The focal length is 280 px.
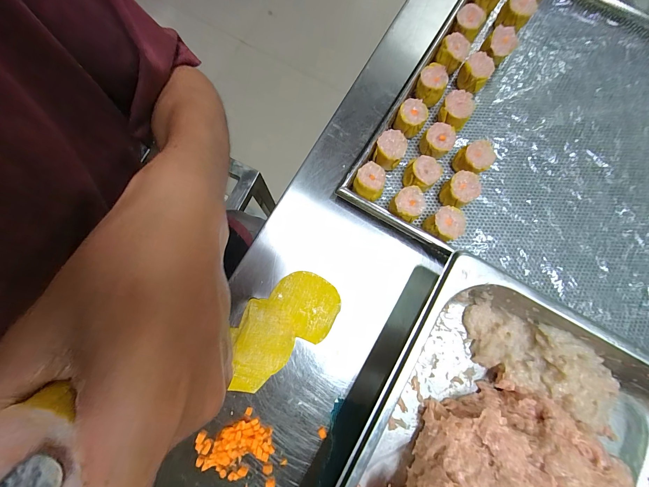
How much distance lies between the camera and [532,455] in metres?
0.241

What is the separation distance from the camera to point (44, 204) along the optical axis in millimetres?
204

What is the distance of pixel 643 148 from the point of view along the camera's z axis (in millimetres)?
357

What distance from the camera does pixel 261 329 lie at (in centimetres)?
30.7

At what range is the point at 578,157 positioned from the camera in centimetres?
35.5

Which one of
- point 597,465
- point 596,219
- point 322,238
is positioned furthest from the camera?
point 322,238

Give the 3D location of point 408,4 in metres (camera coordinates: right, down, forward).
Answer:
(0.122, -0.346, 0.406)

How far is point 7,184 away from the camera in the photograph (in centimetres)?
17.9

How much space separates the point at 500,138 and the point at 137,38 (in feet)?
1.298

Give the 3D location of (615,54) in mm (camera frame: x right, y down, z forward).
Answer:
(389, -253, 375)

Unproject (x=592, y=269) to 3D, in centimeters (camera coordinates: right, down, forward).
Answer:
(31.3, 3.1, 32.8)

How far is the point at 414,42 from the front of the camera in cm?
39.3

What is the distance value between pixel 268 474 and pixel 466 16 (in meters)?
0.580

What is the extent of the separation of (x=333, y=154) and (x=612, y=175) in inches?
13.76

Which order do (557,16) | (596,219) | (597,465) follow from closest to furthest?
(597,465) → (596,219) → (557,16)

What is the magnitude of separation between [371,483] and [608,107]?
0.535m

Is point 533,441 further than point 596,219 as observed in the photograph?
No

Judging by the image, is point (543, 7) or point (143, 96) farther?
point (543, 7)

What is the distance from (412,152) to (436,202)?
2.84 inches

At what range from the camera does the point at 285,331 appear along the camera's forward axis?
0.308 m

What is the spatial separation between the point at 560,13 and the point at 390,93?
27.0 centimetres

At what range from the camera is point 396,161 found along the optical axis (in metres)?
0.321

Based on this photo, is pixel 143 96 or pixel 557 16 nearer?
pixel 143 96
